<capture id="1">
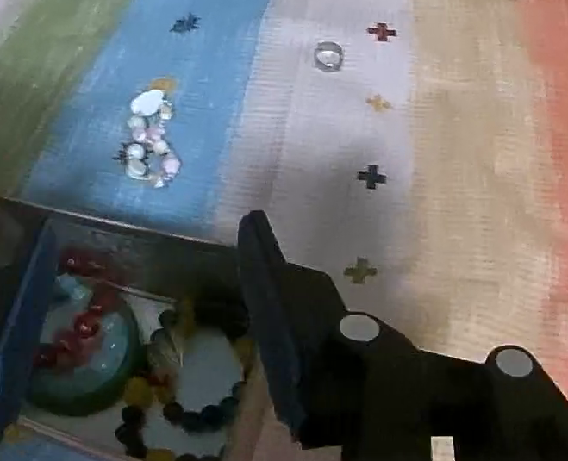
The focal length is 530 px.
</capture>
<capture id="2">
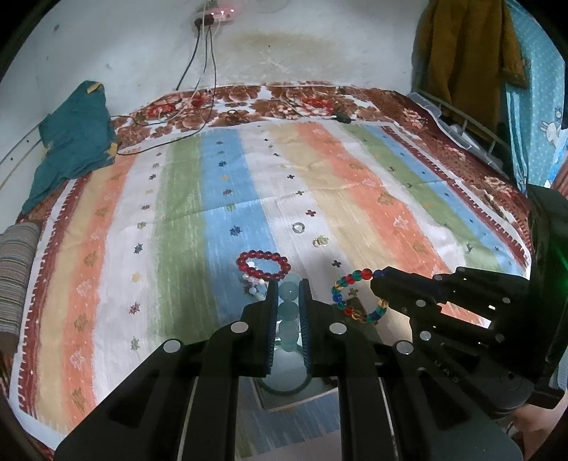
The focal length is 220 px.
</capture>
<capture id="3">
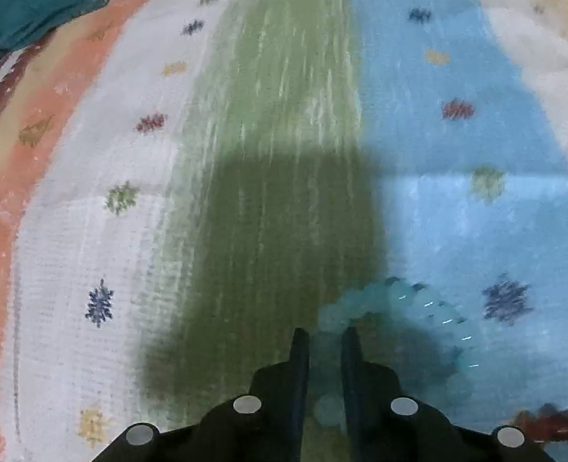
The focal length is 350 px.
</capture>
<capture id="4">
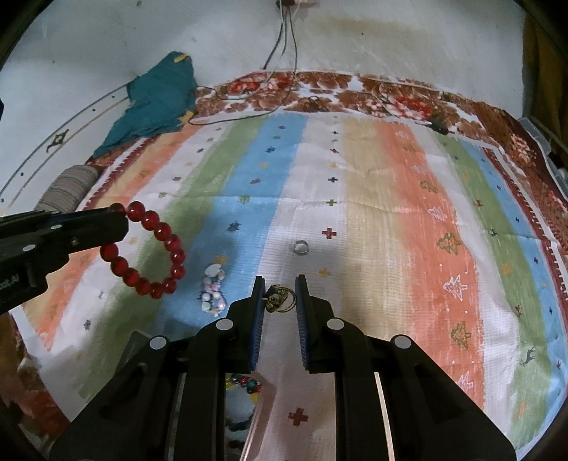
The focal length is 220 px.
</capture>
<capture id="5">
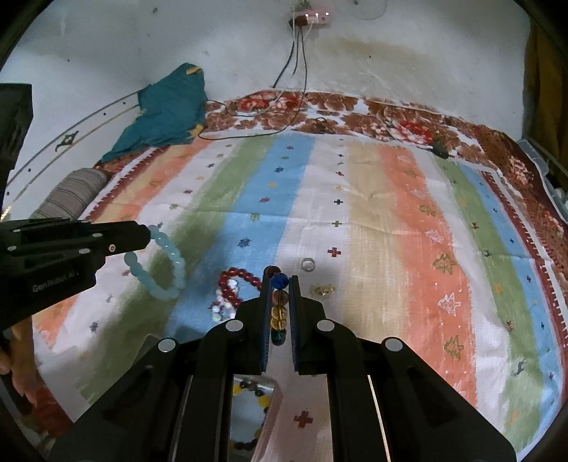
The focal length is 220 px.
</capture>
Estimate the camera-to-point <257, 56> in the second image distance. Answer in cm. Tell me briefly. Point <257, 56> in the second image sits about 73.5 centimetres away.
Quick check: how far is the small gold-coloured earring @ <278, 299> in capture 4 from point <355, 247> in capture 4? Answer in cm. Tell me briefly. The distance is about 18.7 centimetres.
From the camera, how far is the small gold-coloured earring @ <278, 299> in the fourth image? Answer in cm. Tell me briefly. Estimated at 12.0 centimetres.
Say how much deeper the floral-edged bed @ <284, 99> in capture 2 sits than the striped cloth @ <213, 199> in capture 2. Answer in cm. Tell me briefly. The floral-edged bed @ <284, 99> in capture 2 sits 37.5 centimetres further back.
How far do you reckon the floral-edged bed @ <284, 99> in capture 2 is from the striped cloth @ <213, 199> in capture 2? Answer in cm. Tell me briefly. ~64.0 centimetres
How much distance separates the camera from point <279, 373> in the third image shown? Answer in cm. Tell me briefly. I'd estimate 8.8 centimetres.
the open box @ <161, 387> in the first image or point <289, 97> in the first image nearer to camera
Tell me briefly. Closer: the open box @ <161, 387> in the first image
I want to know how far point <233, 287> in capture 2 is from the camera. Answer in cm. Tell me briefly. That's 30.6 centimetres.
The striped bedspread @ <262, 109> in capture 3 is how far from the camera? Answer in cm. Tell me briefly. I'd estimate 19.3 centimetres.
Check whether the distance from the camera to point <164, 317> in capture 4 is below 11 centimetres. No.
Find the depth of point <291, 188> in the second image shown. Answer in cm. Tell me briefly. It's roughly 45.6 centimetres from the lens.
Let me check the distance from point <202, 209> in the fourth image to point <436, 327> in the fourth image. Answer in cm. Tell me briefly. Roughly 39.3 centimetres.
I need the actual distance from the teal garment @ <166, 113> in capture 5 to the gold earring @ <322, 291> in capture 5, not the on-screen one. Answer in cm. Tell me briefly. Straight line: 90.3 centimetres.
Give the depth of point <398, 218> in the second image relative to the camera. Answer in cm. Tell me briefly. Looks like 42.9 centimetres.
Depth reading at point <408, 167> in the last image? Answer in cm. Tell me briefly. Approximately 49.6 centimetres.
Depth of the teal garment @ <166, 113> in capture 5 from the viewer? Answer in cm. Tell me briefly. It's 72.2 centimetres away.
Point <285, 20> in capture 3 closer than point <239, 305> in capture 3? No.
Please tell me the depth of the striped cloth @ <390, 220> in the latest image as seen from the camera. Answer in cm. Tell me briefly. The camera is 35.6 centimetres from the striped cloth @ <390, 220> in the latest image.
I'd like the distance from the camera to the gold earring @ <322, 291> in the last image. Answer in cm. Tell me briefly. That's 27.7 centimetres.
